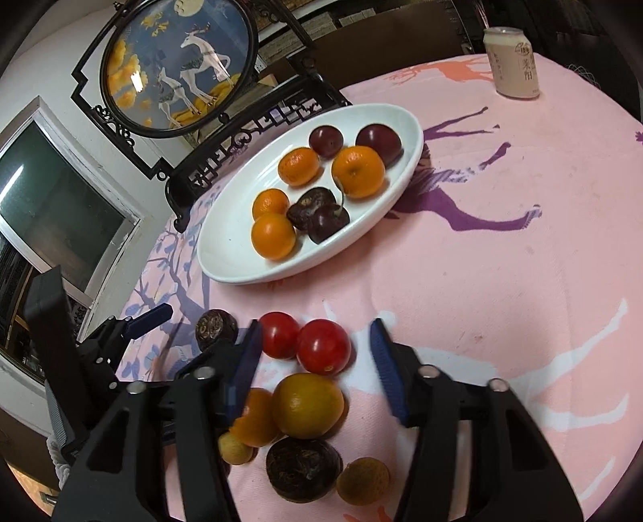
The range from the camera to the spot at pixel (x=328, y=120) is 11.2 in.
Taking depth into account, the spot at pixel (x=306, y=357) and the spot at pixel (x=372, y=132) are 6.9 in apart.
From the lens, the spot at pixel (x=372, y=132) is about 7.2 in away.
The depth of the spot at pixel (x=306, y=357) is 4.8 in.
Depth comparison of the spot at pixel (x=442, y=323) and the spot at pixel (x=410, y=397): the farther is the spot at pixel (x=442, y=323).
